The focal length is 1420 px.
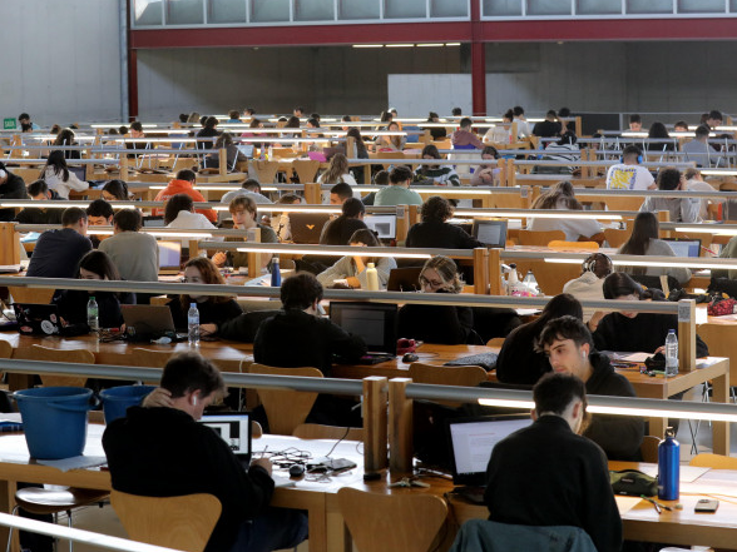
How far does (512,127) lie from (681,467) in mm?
13236

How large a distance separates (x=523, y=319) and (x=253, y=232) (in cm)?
183

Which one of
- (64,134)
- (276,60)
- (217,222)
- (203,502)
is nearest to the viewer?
(203,502)

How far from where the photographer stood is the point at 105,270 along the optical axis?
699 centimetres

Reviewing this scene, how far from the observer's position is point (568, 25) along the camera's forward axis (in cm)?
2199

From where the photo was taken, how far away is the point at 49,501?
467 cm

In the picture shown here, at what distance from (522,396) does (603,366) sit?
3.33 feet

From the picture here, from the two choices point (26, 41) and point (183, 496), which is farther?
point (26, 41)

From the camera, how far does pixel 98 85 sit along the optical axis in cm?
2594

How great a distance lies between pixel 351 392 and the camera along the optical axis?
4.16 meters

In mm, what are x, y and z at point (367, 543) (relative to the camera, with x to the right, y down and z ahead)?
(-2, 740, 3934)

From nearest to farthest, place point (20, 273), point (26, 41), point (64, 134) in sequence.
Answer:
point (20, 273), point (64, 134), point (26, 41)

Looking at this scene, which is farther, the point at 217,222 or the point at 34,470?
the point at 217,222

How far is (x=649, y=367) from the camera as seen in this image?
19.5 ft

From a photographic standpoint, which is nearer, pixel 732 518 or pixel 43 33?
pixel 732 518

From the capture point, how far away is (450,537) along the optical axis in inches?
161

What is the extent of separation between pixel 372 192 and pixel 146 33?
51.9ft

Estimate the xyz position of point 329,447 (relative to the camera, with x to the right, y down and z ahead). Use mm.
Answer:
(-132, 571, 4726)

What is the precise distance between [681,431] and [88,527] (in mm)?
3009

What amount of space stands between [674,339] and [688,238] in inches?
163

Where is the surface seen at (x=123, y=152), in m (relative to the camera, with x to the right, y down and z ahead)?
(-2.42, -1.23, 13.89)

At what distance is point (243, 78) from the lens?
28.3 metres

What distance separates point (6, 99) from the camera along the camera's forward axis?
2402 centimetres
